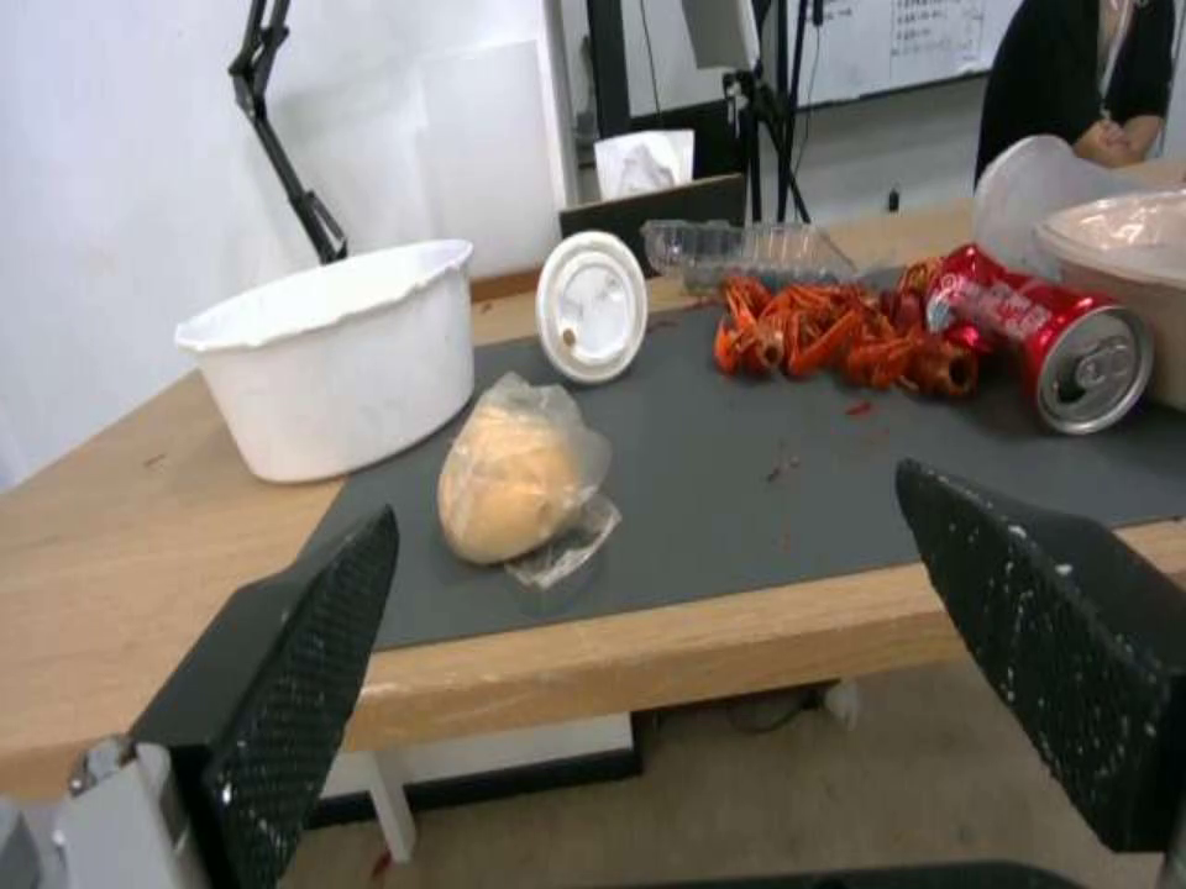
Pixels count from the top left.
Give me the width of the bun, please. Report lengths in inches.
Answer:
2.6
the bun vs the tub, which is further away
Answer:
tub
